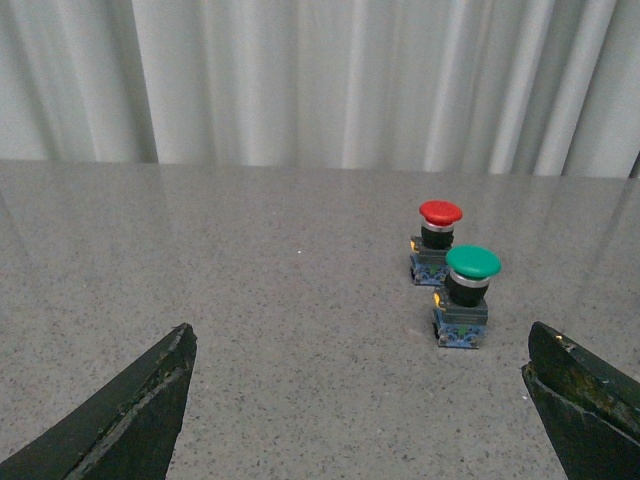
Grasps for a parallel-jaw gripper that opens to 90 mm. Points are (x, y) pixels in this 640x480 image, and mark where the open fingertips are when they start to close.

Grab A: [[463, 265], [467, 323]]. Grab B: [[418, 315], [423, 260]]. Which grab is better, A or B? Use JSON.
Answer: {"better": "A", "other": "slips"}

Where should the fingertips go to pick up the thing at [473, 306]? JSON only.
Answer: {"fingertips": [[425, 282], [507, 302]]}

